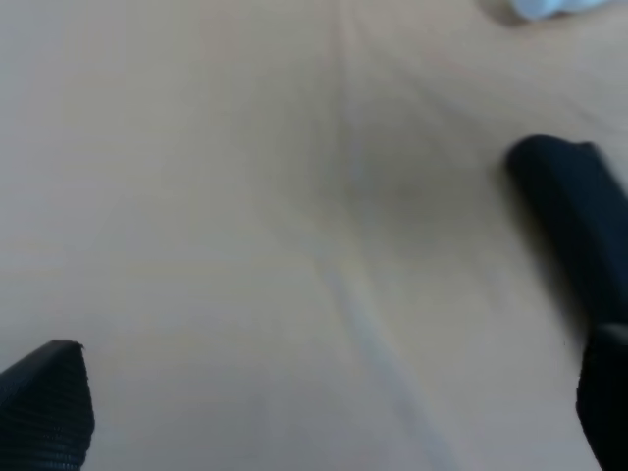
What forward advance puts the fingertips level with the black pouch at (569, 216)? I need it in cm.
Moving straight along its axis, the tool tip reaches the level of the black pouch at (569, 216) after 27.3 centimetres.
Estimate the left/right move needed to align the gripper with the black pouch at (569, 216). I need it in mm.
The left/right displacement of the black pouch at (569, 216) relative to the tool tip is 168 millimetres to the right.
